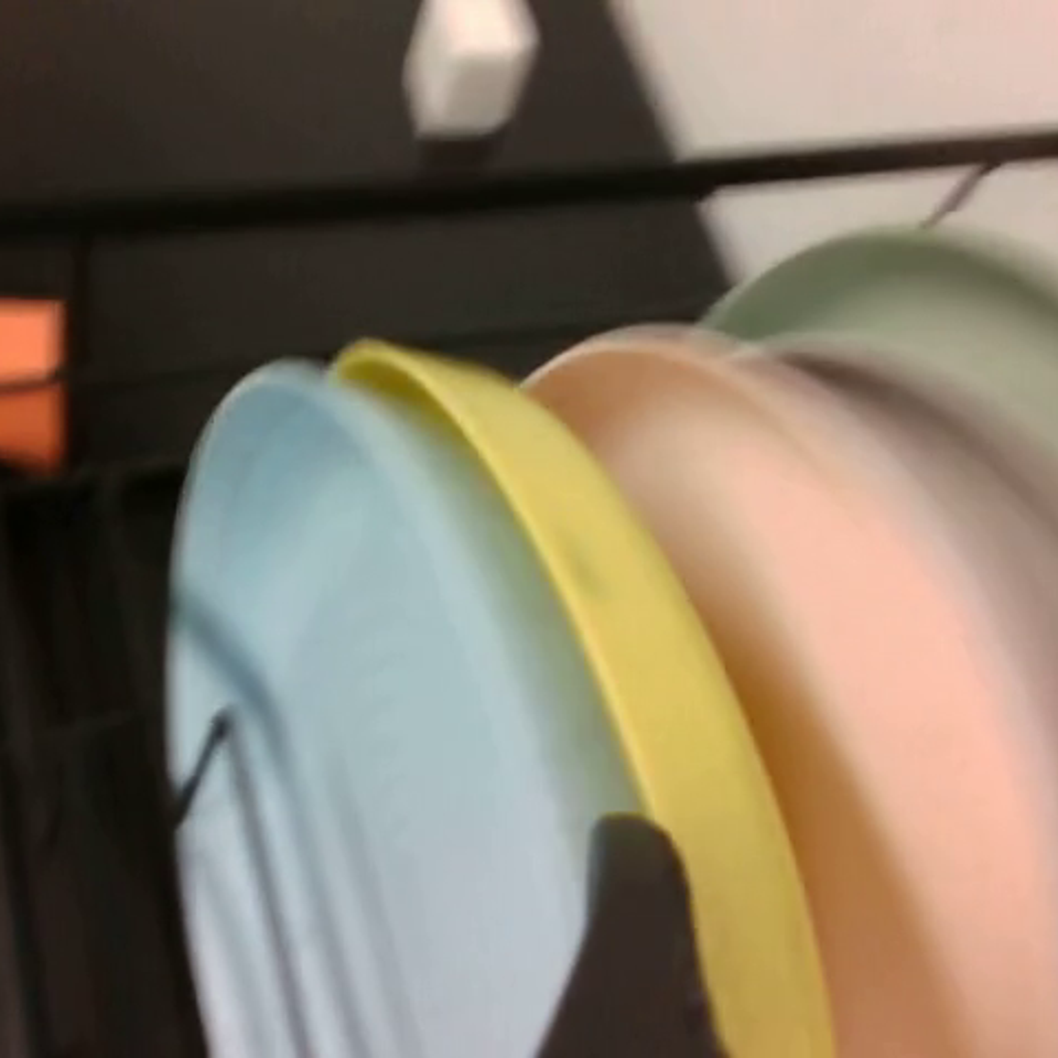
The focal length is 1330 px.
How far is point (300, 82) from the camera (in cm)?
47.6
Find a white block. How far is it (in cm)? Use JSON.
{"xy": [470, 56], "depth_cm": 47.2}
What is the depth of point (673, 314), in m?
0.468
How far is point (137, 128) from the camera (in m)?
0.450
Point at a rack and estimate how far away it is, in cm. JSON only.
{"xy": [38, 571], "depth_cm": 36.3}
